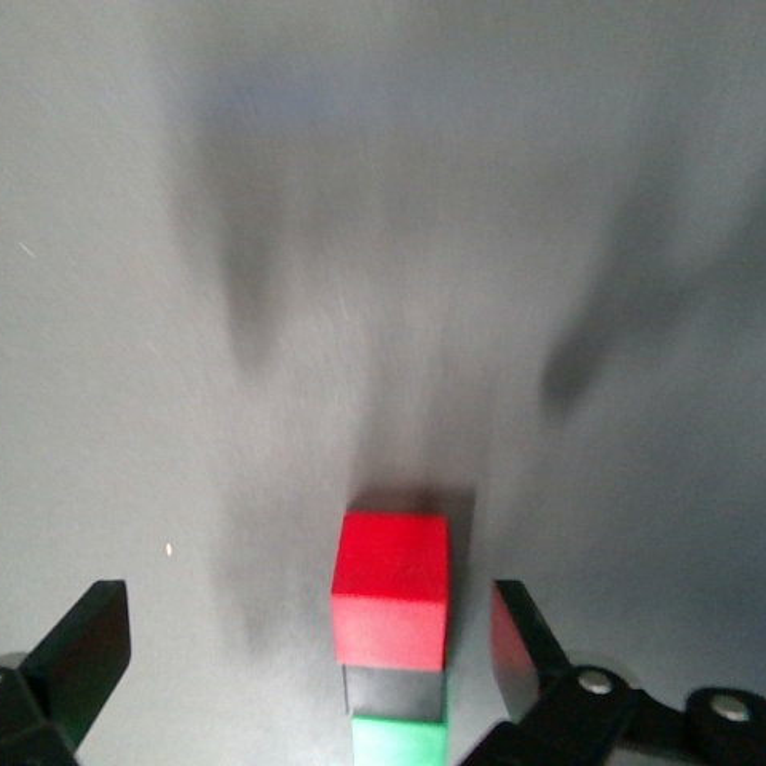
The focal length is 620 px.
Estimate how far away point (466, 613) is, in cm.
22.6
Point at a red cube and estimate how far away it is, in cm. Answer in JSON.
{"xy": [388, 594], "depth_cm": 17.8}
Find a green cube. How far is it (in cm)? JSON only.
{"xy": [382, 741], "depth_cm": 25.4}
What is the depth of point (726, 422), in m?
0.17
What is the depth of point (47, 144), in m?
0.15
